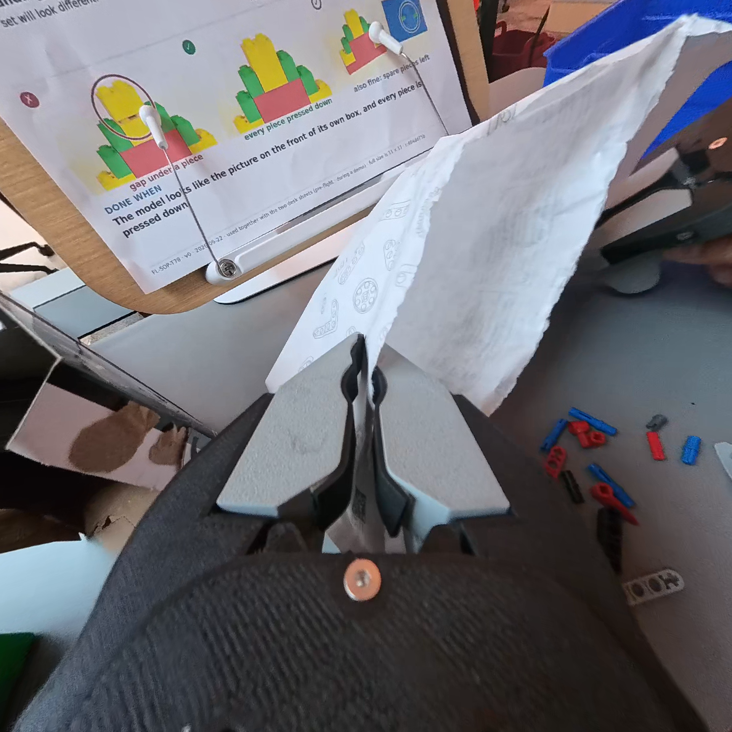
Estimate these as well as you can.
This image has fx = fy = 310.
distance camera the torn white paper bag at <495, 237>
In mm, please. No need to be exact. 145 mm
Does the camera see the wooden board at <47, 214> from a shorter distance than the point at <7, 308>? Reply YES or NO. NO
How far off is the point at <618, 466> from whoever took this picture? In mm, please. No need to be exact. 168 mm
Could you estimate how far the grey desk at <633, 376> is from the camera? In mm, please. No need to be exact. 194 mm
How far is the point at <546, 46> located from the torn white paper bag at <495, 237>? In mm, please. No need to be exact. 2407 mm
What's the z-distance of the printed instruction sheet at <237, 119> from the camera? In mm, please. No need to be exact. 194 mm
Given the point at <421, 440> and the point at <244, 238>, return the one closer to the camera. the point at <421, 440>
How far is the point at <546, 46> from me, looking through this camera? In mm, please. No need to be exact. 1645 mm
